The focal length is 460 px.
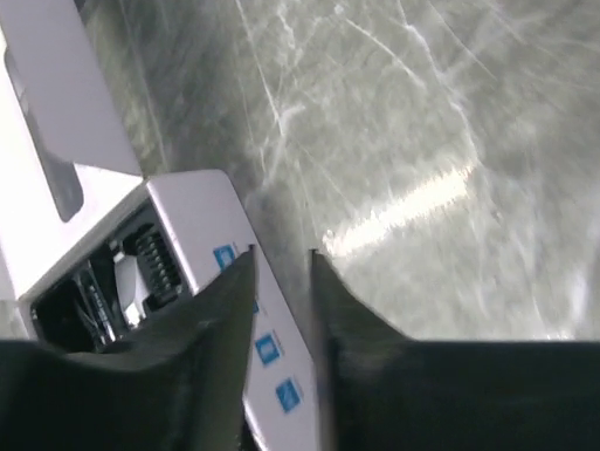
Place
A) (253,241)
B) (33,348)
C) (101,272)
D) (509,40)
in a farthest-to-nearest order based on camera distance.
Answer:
(101,272), (253,241), (509,40), (33,348)

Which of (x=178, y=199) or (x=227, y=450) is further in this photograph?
(x=178, y=199)

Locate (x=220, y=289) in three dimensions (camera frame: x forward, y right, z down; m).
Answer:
(0.109, -0.019, 0.015)

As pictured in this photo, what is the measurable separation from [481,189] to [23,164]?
1.143 ft

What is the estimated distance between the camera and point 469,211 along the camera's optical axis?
0.22 meters

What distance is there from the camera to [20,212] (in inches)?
15.38

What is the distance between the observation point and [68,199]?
0.33 m

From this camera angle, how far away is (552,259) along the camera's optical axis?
7.85 inches

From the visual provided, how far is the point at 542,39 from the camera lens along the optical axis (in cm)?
18.3

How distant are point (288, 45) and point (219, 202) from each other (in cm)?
10.5

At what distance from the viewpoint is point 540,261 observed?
0.665 ft

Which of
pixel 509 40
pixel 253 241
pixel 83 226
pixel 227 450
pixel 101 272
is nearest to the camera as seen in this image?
pixel 227 450

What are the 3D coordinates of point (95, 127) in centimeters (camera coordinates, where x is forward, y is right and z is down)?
(25.2, -11.4, -5.5)

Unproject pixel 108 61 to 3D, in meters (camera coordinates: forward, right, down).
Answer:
(0.368, -0.157, -0.134)

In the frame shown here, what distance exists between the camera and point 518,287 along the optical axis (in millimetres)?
211

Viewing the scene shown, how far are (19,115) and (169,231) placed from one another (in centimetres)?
19.8

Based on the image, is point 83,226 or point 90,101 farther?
point 83,226

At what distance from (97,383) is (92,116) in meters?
0.24

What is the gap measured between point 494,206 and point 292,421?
0.16m

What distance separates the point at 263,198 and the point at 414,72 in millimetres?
124

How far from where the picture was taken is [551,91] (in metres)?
0.18

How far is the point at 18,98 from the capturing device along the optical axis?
0.35 m

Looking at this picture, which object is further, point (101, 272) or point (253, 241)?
point (101, 272)
